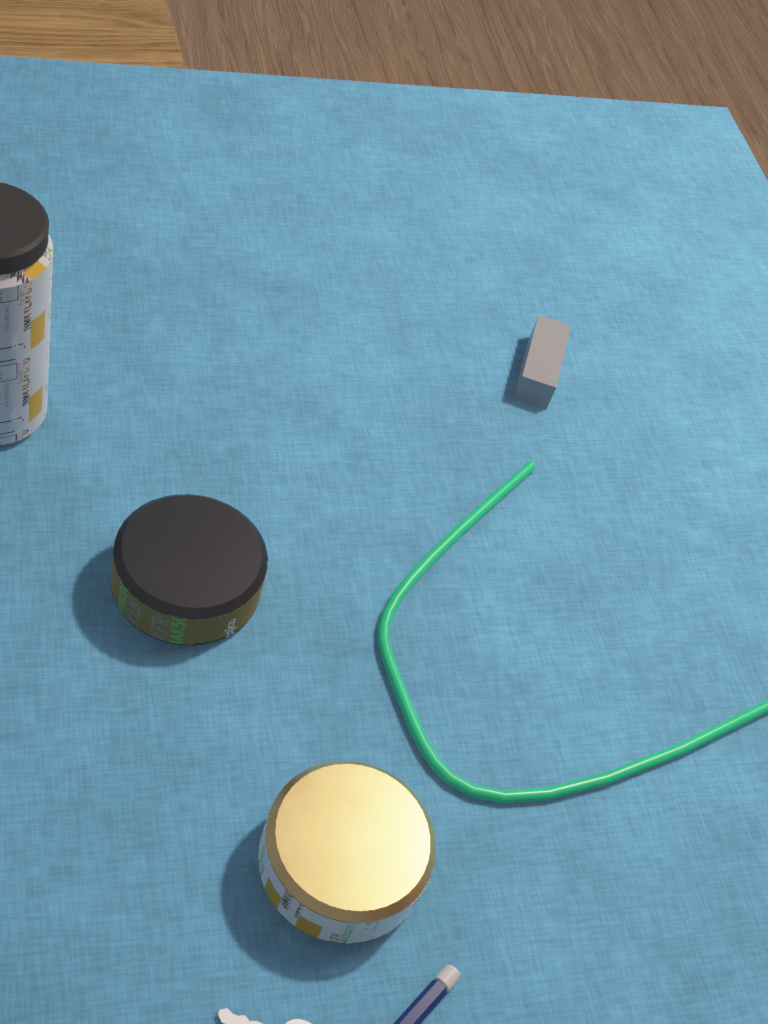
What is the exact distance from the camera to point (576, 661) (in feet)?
2.639

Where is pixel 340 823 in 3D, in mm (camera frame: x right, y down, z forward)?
(-21, 152, 668)

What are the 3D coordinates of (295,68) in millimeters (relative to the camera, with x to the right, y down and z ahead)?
(-171, -857, 2640)

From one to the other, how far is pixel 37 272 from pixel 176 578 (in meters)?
0.178

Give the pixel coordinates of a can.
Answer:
[188,569]

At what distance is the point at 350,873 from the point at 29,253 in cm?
35.4

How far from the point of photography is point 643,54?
295.1 cm

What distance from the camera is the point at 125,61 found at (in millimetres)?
1766

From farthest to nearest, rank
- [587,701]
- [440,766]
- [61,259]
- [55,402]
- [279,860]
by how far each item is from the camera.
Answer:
[61,259], [55,402], [587,701], [440,766], [279,860]

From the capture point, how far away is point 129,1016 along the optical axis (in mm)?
625

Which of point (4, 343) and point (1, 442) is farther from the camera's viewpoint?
point (1, 442)

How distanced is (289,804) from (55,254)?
443 millimetres

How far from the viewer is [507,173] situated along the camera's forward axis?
42.93 inches

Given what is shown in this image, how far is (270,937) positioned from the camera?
0.662 meters

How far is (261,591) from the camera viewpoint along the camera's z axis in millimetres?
764

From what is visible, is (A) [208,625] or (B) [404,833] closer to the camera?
(B) [404,833]

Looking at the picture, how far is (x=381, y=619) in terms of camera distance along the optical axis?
78.6cm

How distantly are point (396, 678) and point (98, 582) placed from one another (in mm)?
176
